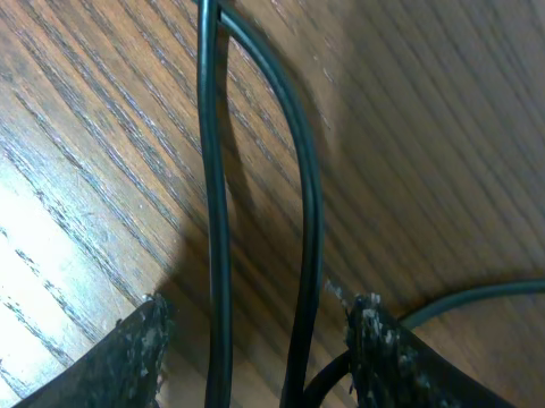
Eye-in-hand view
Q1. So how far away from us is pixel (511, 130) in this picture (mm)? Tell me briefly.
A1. Pixel (511, 130) sits 116 mm from the camera.

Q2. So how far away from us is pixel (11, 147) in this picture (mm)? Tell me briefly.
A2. Pixel (11, 147) sits 81 mm from the camera.

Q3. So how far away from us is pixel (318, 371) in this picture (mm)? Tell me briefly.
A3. Pixel (318, 371) sits 109 mm from the camera.

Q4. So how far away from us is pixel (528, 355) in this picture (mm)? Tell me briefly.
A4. Pixel (528, 355) sits 132 mm from the camera.

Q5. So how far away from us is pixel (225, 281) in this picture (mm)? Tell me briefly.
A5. Pixel (225, 281) sits 96 mm from the camera.

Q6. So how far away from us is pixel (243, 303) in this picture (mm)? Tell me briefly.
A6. Pixel (243, 303) sits 101 mm from the camera.

